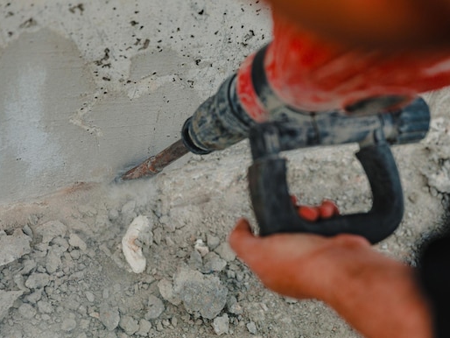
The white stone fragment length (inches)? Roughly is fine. approximately 3 inches
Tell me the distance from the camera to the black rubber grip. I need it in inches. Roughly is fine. approximately 29 inches
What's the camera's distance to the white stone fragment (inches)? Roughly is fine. approximately 45 inches
